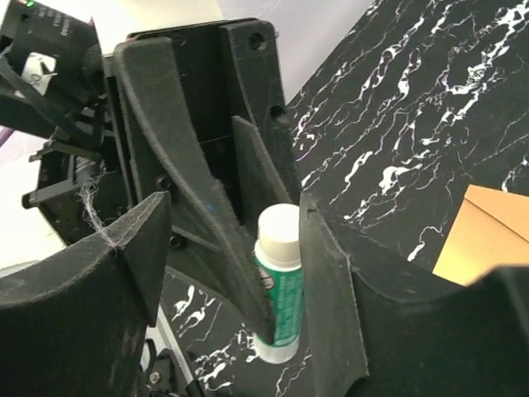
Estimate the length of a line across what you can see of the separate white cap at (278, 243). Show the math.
Actual size ≈ 2.1 cm
Edge pixels: (277, 204), (279, 265)
Size in pixels = √((279 − 277)² + (265 − 204)²) = 61 px
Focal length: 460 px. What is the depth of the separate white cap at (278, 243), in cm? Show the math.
Depth = focal length × actual size / size in pixels = 460 × 2.1 / 61 = 15.8 cm
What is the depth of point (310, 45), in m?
0.795
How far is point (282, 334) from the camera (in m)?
0.161
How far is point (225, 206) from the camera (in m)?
0.168
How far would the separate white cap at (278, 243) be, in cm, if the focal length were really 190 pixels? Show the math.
Depth = focal length × actual size / size in pixels = 190 × 2.1 / 61 = 6.5 cm
